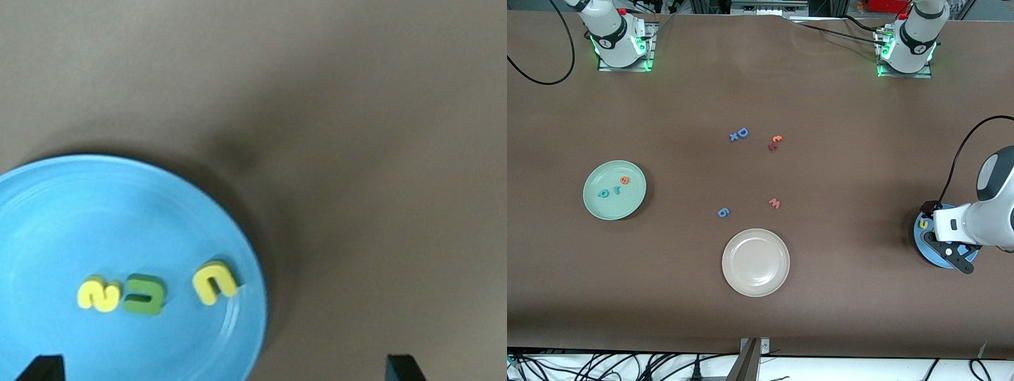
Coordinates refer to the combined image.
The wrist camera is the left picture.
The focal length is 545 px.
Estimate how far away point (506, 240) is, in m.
0.351
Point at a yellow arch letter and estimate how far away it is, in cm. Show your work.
Location: (214, 279)
Endpoints: (196, 291), (231, 273)
Span in the image = sqrt((231 - 196)^2 + (291 - 273)^2) = 39 px
Physical span: about 2.5 cm
Distance from the camera = focal length * physical span / span in the image = 545 * 2.5 / 39 = 34.9 cm
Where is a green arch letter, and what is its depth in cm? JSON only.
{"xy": [143, 297], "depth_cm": 33.2}
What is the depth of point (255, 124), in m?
0.316
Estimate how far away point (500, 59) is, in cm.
31.8
